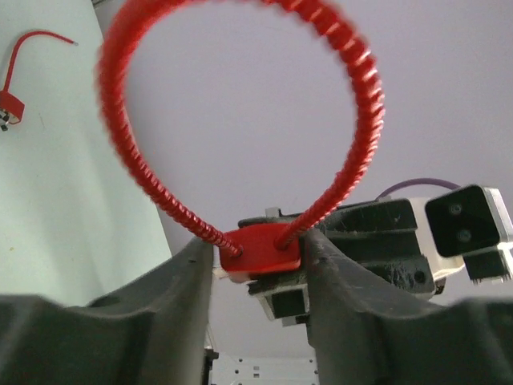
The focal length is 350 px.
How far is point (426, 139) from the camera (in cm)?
70.5
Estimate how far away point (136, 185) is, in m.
0.720
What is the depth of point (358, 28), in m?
0.704
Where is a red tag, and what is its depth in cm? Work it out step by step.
Location: (263, 260)
Edges: (220, 259), (298, 242)
Size in pixels = sqrt((298 - 220)^2 + (259 - 242)^2) = 80 px
Physical size ≈ 3.1 cm
Distance = focal length * physical size / size in pixels = 350 * 3.1 / 80 = 13.6 cm
